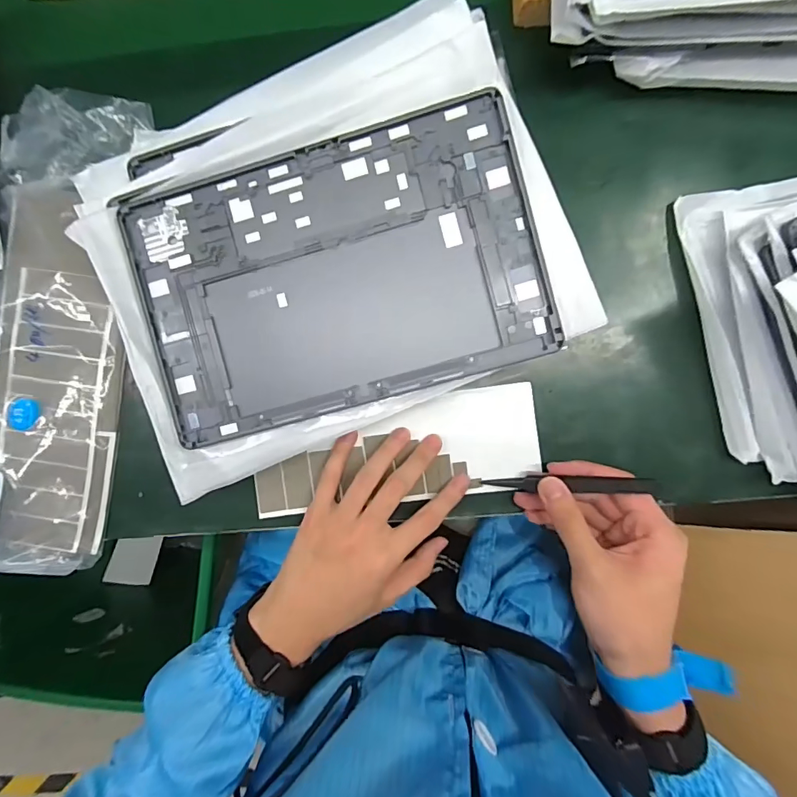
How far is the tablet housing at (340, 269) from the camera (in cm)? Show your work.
Opposite edges: (149, 326), (533, 218)
Physical size parallel to the image plane ≈ 25.9 cm
Apparent size = √((533 - 149)² + (326 - 218)²) = 399 px
Focal length ≈ 460 px
Distance from the camera = focal length · physical size / apparent size = 460 · 25.9 / 399 = 29.9 cm
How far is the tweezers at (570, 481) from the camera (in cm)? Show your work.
Opposite edges: (477, 482), (655, 486)
Physical size parallel to the image plane ≈ 12.4 cm
Apparent size = √((655 - 477)² + (486 - 482)²) = 178 px
Distance from the camera = focal length · physical size / apparent size = 460 · 12.4 / 178 = 32.0 cm
